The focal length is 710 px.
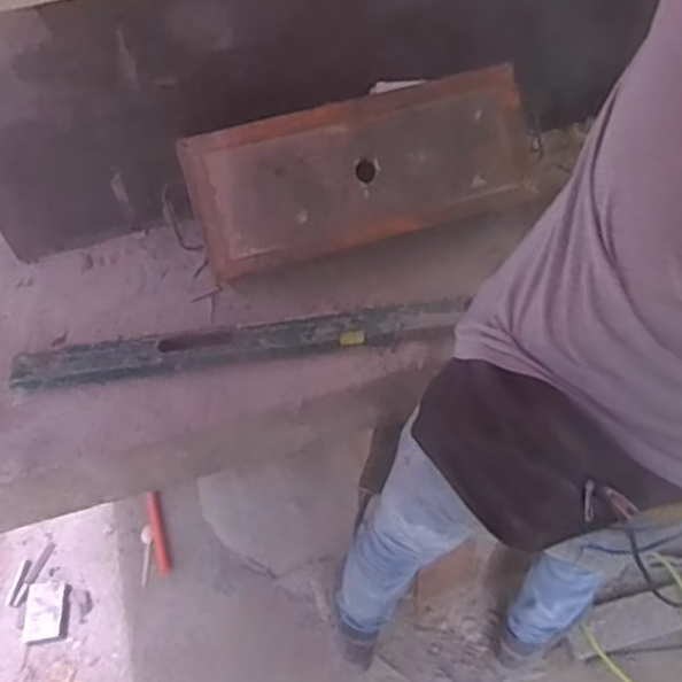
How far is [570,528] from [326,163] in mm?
601

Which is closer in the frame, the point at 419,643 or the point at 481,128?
the point at 481,128

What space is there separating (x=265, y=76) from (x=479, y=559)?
985 millimetres

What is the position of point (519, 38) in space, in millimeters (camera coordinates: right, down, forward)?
(287, -486, 1142)

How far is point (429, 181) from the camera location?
41.42 inches

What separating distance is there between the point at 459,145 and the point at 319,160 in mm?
209

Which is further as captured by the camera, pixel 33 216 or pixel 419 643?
pixel 419 643

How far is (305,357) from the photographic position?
1022 millimetres

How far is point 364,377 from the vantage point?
3.303ft

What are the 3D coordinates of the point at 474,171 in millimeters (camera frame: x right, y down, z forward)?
(198, -251, 1053)

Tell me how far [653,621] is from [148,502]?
45.61 inches

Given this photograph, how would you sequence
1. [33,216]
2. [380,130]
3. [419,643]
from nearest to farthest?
1. [380,130]
2. [33,216]
3. [419,643]

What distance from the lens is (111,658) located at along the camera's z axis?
1.55 meters

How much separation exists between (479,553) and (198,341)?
747 millimetres

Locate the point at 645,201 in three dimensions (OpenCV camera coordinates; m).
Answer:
(0.272, -0.124, 0.633)

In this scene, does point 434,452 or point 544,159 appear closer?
point 434,452

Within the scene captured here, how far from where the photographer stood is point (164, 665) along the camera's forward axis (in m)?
1.53

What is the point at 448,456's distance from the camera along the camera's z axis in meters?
0.69

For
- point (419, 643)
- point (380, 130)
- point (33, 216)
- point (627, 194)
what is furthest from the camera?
point (419, 643)

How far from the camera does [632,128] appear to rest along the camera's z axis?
0.64 metres

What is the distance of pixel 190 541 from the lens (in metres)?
1.67

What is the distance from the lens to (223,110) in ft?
3.52

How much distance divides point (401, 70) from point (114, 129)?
1.481ft
